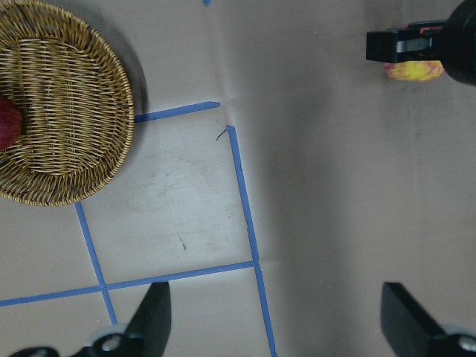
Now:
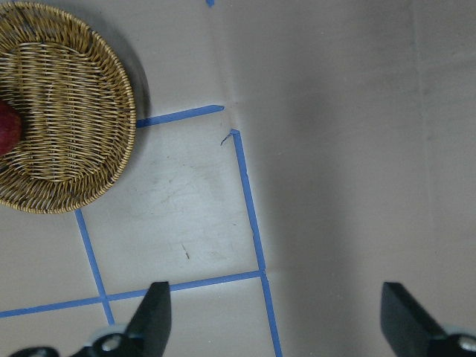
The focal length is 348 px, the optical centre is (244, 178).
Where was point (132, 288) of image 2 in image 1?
[130, 278]
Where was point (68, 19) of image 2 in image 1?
[68, 17]
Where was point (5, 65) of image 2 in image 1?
[5, 61]
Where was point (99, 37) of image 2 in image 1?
[98, 35]
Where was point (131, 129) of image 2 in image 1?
[129, 124]
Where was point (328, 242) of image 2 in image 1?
[319, 233]
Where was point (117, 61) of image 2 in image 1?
[116, 59]
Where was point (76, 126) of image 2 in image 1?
[75, 121]
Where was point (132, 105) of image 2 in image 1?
[130, 102]
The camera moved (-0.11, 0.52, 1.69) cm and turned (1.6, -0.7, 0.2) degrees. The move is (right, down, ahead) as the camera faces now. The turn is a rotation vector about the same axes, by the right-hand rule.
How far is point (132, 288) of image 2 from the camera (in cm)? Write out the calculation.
In image 1: (130, 278)
Lens distortion: small
With the camera's turn undone = (130, 278) rotated by (-1.6, 0.7, -0.2) degrees = (134, 289)
Disparity in x = 134 - 132 = 2 px, too small to triangulate
Estimated depth ~ 51.3 cm
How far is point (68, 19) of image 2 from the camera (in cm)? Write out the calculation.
In image 1: (68, 17)
Lens distortion: small
With the camera's turn undone = (68, 17) rotated by (-1.6, 0.7, -0.2) degrees = (75, 30)
Disparity in y = 30 - 19 = 11 px
Pixels from centre = 30 - 178 = -148 px
Depth = (focal length * move down - pixels from centre * move ahead) / disparity = (348 * 0.52 - (-148) * 1.69) / 11 = (180.96 - (-250.12)) / 11 = 431.08 / 11 = 39.2 cm
